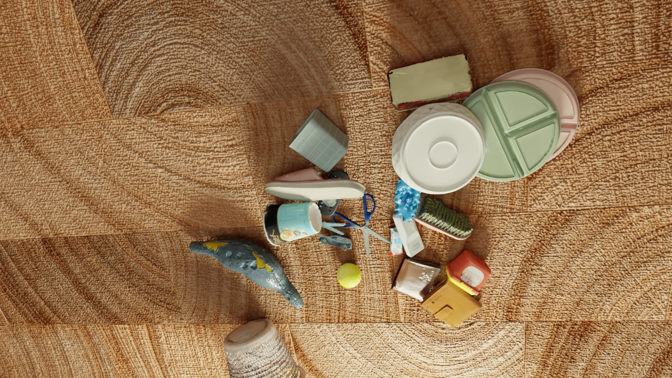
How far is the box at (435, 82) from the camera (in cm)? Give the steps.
Opposite edges: (390, 90), (470, 74)
Physical size across the view ≈ 17.1 cm
Apparent size = √((470 − 390)² + (90 − 74)²) = 82 px
Focal length ≈ 480 px
Depth = focal length × physical size ÷ apparent size = 480 × 17.1 ÷ 82 = 100.1 cm
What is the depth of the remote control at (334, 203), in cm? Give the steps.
Opposite edges: (342, 170), (323, 215)
Physical size across the view ≈ 12.3 cm
Apparent size = √((342 − 323)² + (215 − 170)²) = 49 px
Depth = focal length × physical size ÷ apparent size = 480 × 12.3 ÷ 49 = 120.5 cm
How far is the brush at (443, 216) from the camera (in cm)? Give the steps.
Opposite edges: (419, 207), (472, 231)
Physical size across the view ≈ 14.1 cm
Apparent size = √((472 − 419)² + (231 − 207)²) = 58 px
Depth = focal length × physical size ÷ apparent size = 480 × 14.1 ÷ 58 = 116.7 cm
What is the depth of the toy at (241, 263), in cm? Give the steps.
Opposite edges: (189, 243), (303, 304)
Physical size across the view ≈ 34.9 cm
Apparent size = √((303 − 189)² + (304 − 243)²) = 129 px
Depth = focal length × physical size ÷ apparent size = 480 × 34.9 ÷ 129 = 129.9 cm
